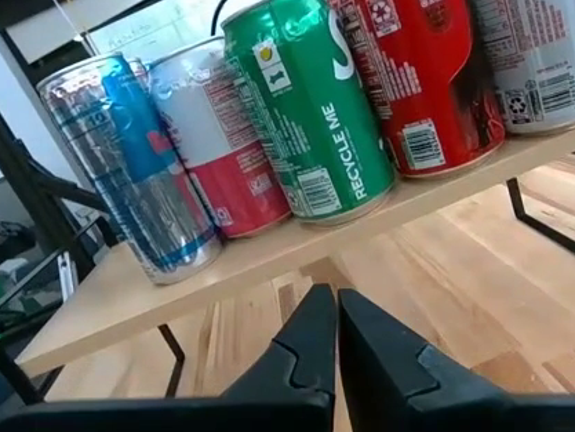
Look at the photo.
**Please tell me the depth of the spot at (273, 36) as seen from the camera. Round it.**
~22 centimeters.

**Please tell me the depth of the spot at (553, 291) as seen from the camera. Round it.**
~34 centimeters.

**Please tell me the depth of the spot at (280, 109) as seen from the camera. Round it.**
~23 centimeters.

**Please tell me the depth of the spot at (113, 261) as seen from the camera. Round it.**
~39 centimeters.

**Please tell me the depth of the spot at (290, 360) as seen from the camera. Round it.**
~7 centimeters.

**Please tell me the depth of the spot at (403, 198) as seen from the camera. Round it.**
~25 centimeters.

